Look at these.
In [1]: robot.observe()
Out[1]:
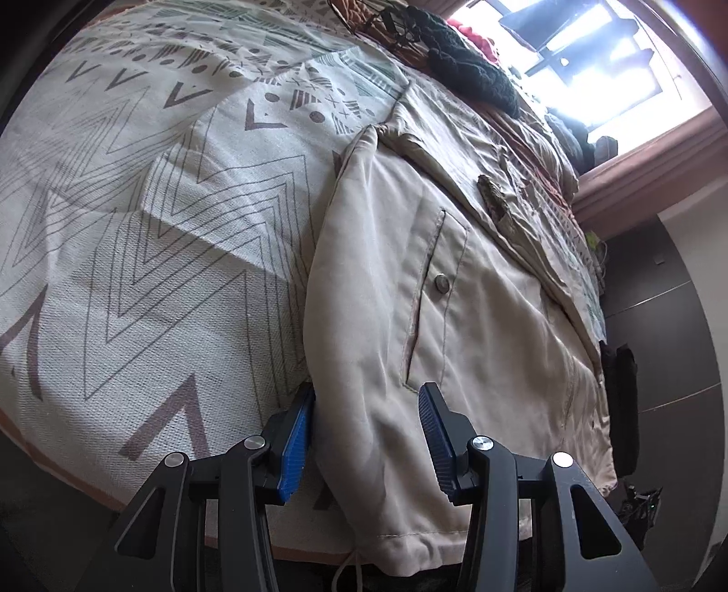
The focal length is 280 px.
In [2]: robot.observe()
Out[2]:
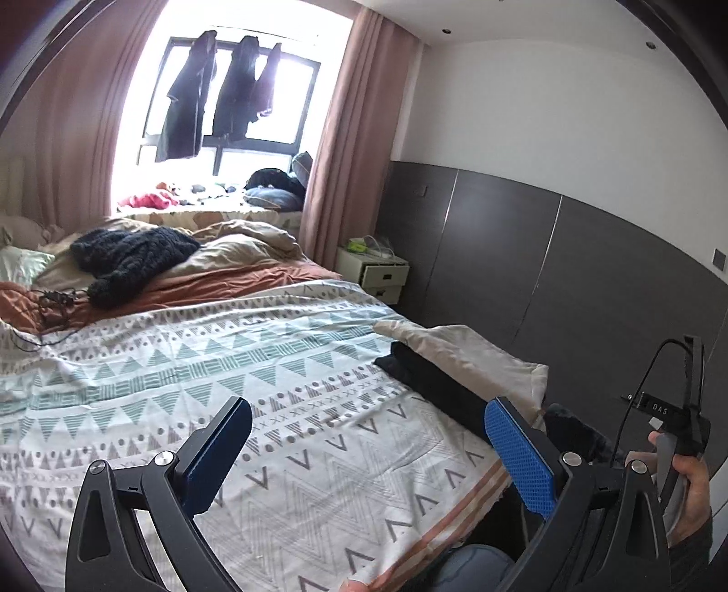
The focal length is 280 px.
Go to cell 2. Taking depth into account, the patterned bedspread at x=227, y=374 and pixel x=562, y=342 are 153.4 cm apart.
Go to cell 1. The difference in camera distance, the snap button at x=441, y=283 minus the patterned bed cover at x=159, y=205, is 9.6 cm.
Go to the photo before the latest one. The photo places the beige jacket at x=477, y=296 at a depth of 21.2 cm.
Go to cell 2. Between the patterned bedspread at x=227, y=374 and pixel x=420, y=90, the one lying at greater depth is pixel x=420, y=90.
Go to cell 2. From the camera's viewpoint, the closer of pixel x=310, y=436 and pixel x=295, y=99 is pixel x=310, y=436.
